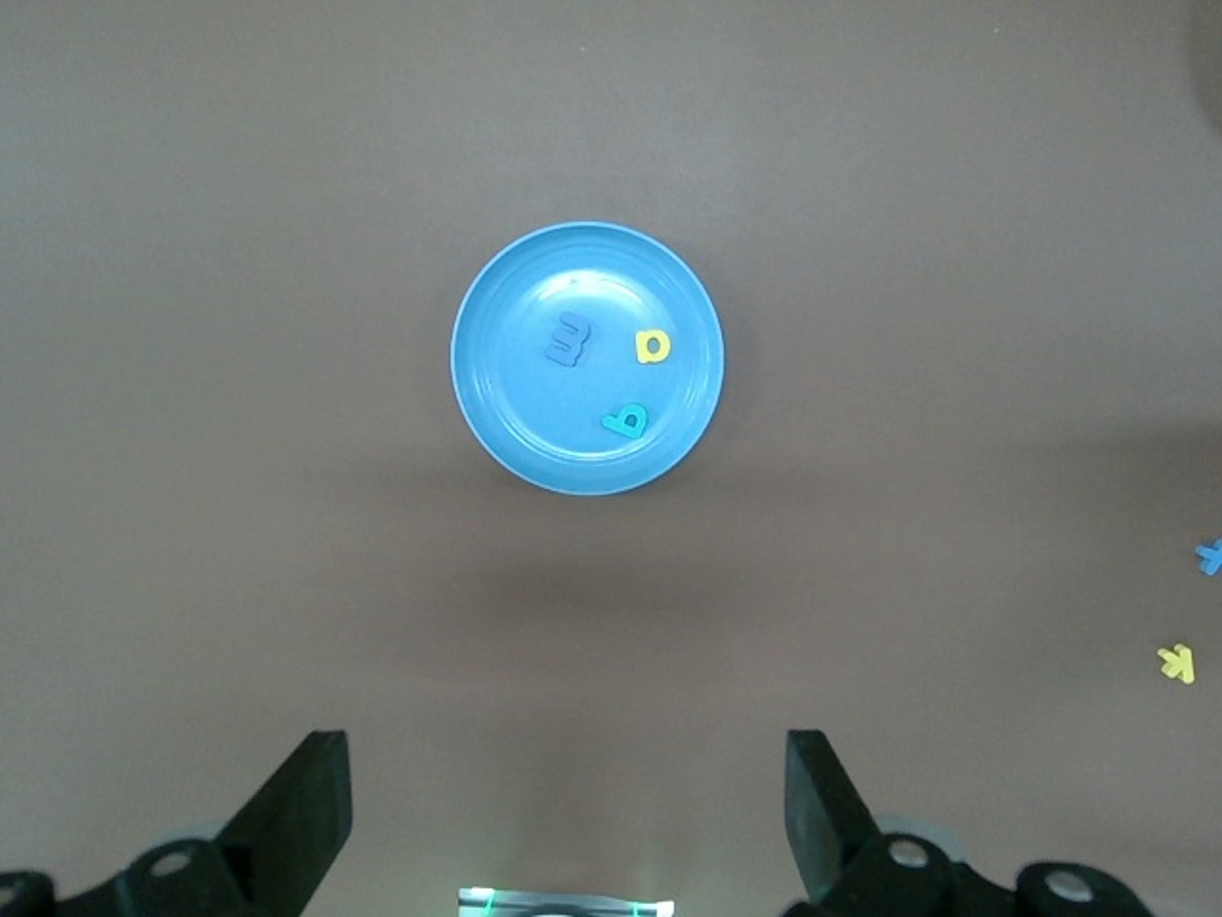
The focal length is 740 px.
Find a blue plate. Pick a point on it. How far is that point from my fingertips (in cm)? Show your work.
Where the fingertips would meet: at (570, 746), depth ~ 16.4 cm
Blue plate: at (505, 411), depth ~ 55.8 cm
Forward = object depth - fingertip depth = 55.8 - 16.4 = 39.4 cm
Right of the fingertips ~ -7.4 cm
Down from the fingertips ~ -10.4 cm
Distance = sqrt(forward**2 + right**2 + down**2) = sqrt(39.4**2 + (-7.4)**2 + (-10.4)**2) = 41.4 cm
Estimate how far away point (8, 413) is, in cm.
57.1
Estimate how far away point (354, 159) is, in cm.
53.0
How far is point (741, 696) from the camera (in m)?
0.62
